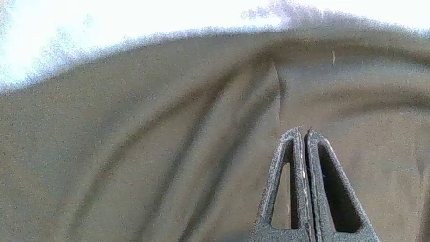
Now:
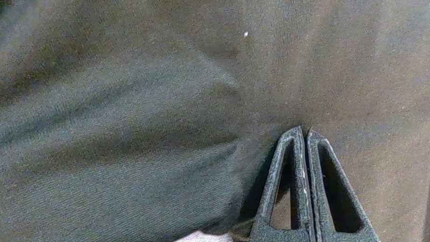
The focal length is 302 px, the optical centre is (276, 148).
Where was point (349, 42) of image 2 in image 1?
[353, 188]
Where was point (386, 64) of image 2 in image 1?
[378, 196]
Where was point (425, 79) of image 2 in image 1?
[406, 199]
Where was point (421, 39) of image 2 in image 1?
[400, 176]
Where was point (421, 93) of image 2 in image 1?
[404, 208]
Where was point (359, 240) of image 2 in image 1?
on the gripper
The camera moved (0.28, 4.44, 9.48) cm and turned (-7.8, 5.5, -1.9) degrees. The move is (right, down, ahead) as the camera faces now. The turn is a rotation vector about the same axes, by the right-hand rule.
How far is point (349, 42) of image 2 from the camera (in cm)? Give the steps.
Match in image 1: (353, 188)
Lens distortion: small
Corrected for the turn = (353, 188) rotated by (7.8, -5.5, 1.9) degrees = (322, 148)
Shift in y = 148 - 42 = 106 px
Pixels from centre = 148 - 148 = 0 px
Depth = (focal length × move down - pixels from centre × move ahead) / shift = (302 × 4.44 - 0 × 9.48) / 106 = (1340.88 - 0) / 106 = 1340.88 / 106 = 12.6 cm
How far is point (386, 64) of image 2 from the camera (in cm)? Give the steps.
Match in image 1: (378, 196)
Lens distortion: small
Corrected for the turn = (378, 196) rotated by (7.8, -5.5, 1.9) degrees = (345, 156)
Shift in y = 156 - 64 = 92 px
Pixels from centre = 156 - 148 = 8 px
Depth = (focal length × move down - pixels from centre × move ahead) / shift = (302 × 4.44 - 8 × 9.48) / 92 = (1340.88 - 75.84) / 92 = 1265.04 / 92 = 13.8 cm
